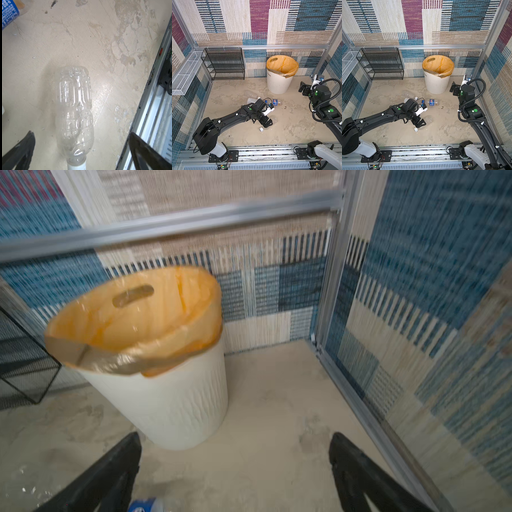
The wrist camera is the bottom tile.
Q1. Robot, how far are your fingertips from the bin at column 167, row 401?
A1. 238 millimetres away.

